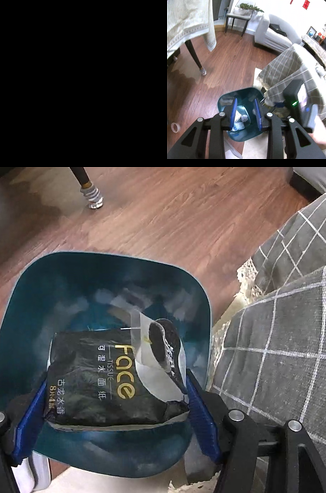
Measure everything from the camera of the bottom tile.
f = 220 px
Give me the range from the camera to the bin seen at (17, 303). [centimetres] Just the number.
21.4
Compute the depth of the black tissue packet seen at (102, 378) in camera coordinates. [centimetres] Just the number.
10.1
how far is it point (50, 167) to point (166, 220)
[centimetres] Just the number.
57.1
Which is closest to the camera between point (30, 406) and point (50, 167)?
point (30, 406)
What's the z-distance of point (166, 220) from the camera in centimetres? Just the number.
59.1
Tell me the distance between the camera and point (236, 378). [centimetres] Just the number.
14.2
Which is closer to where the photo was taken from, point (47, 278) or point (170, 201)?
point (47, 278)
